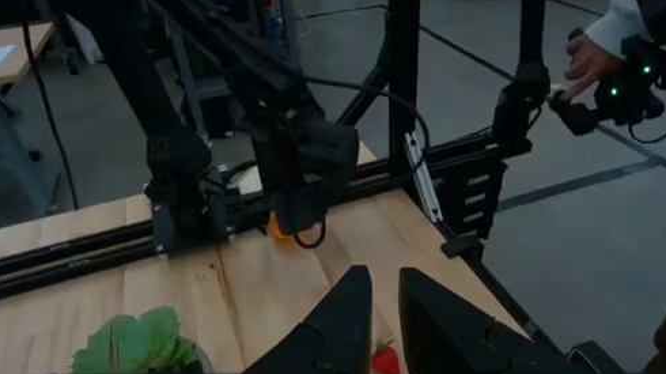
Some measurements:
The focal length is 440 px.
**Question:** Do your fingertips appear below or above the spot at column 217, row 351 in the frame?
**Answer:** above

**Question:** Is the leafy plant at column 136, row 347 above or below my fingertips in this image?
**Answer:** below

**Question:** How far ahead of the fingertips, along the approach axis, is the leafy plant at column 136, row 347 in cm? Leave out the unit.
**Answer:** 21.3

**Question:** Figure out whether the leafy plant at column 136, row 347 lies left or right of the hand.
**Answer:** left

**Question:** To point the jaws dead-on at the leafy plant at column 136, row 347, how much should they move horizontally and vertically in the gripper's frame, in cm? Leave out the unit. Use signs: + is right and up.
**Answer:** (-18.9, -17.6)

